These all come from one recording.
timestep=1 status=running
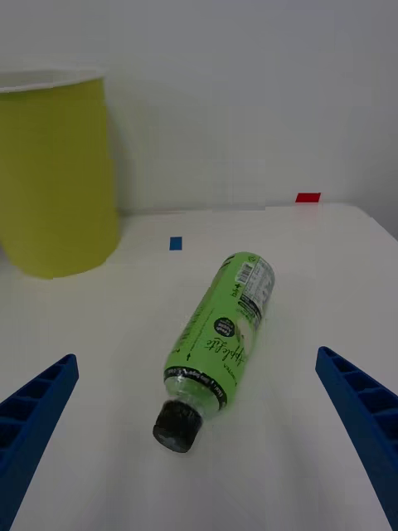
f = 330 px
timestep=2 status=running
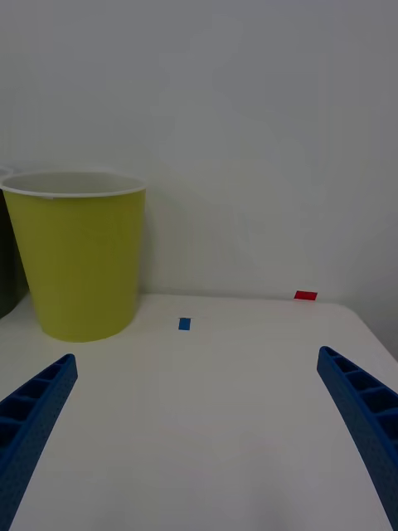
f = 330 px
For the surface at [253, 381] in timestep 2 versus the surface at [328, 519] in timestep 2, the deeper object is the surface at [253, 381] in timestep 2.
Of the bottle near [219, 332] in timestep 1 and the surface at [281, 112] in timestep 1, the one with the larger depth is the surface at [281, 112] in timestep 1.
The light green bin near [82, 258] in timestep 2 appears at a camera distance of 43 centimetres.
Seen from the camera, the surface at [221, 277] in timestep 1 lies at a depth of 33 centimetres.
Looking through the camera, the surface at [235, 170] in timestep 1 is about 54 centimetres away.
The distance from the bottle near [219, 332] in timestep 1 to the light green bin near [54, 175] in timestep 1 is 24 centimetres.
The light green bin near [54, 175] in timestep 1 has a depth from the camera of 35 centimetres.
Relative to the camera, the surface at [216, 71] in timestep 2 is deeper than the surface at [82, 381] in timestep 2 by 7 centimetres.
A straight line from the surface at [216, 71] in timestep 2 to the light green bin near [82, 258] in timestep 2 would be 34 centimetres long.
